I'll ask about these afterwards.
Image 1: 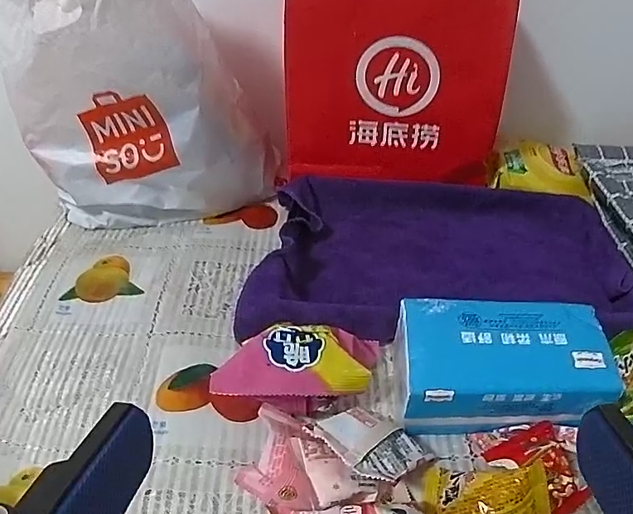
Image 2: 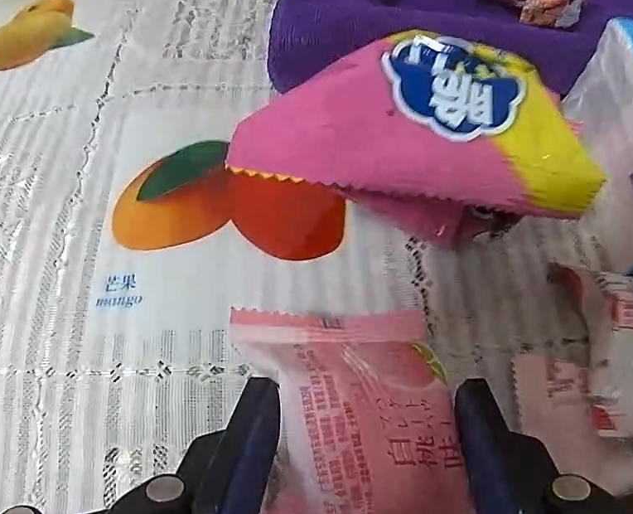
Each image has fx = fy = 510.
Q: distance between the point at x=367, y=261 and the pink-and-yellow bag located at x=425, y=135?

54 millimetres

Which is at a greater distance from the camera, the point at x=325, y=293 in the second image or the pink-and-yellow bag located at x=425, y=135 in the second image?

The point at x=325, y=293 in the second image

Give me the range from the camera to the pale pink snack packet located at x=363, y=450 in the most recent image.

103 millimetres

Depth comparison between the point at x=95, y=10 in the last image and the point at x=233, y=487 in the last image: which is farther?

The point at x=95, y=10 in the last image

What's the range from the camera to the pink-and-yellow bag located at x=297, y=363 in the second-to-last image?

324 millimetres

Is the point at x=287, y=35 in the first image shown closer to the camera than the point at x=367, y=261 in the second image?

No

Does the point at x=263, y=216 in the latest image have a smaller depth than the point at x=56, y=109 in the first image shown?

Yes

